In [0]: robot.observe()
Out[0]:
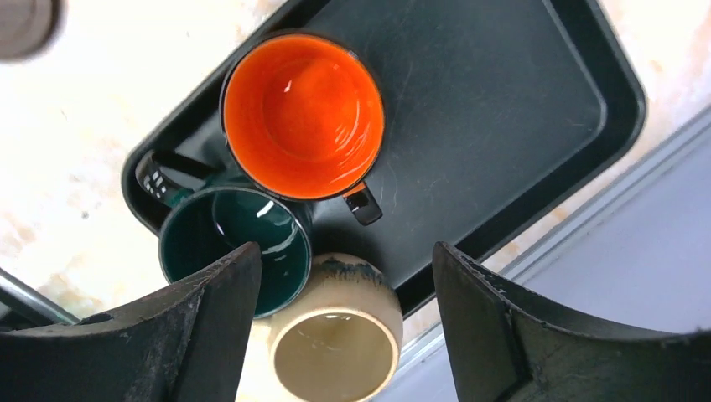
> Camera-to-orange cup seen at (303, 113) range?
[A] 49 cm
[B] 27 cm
[B] 27 cm
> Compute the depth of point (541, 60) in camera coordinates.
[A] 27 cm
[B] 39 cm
[A] 27 cm
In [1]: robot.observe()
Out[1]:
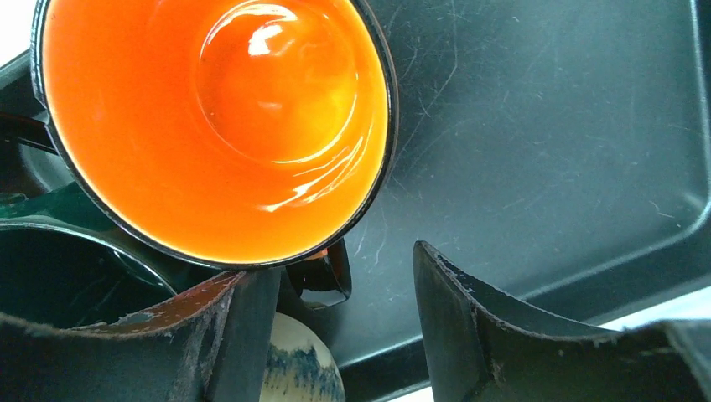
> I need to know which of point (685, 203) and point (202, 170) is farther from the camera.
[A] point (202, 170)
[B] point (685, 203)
[B] point (685, 203)
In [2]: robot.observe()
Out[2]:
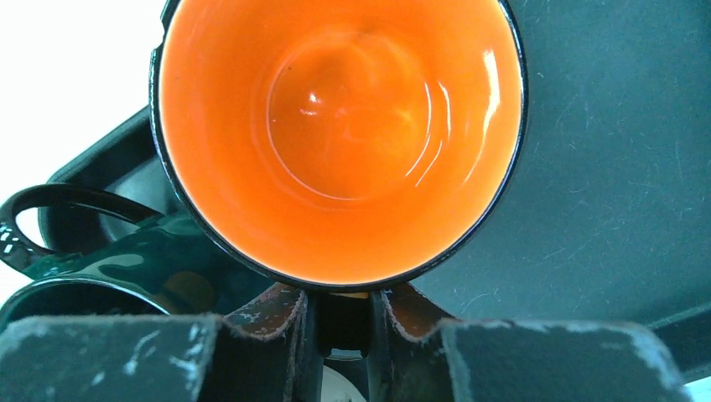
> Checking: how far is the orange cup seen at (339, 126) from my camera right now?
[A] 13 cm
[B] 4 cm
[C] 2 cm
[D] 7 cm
[A] 13 cm
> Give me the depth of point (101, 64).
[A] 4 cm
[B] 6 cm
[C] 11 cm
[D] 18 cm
[D] 18 cm
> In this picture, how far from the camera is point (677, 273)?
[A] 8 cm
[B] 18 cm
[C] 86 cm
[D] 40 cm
[B] 18 cm
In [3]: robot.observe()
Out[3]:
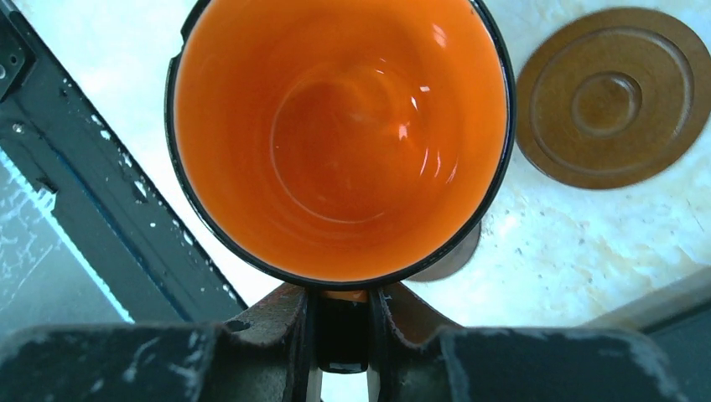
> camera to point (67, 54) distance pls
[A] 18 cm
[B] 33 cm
[B] 33 cm
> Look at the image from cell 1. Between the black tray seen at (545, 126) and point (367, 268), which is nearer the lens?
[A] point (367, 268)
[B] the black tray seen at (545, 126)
[B] the black tray seen at (545, 126)
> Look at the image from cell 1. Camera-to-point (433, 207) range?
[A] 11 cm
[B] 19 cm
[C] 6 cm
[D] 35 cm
[B] 19 cm
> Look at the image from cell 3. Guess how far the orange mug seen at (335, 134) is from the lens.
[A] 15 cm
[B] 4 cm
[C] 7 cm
[A] 15 cm
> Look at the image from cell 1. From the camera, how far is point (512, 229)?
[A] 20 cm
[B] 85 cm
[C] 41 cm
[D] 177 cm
[A] 20 cm
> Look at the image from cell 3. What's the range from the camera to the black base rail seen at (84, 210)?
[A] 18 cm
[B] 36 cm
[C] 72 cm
[B] 36 cm
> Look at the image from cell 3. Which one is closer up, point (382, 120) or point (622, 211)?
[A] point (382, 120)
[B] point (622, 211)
[A] point (382, 120)
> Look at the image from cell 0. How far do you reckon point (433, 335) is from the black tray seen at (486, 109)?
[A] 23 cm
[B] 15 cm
[A] 23 cm
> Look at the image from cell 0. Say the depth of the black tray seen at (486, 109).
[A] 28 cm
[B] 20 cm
[A] 28 cm
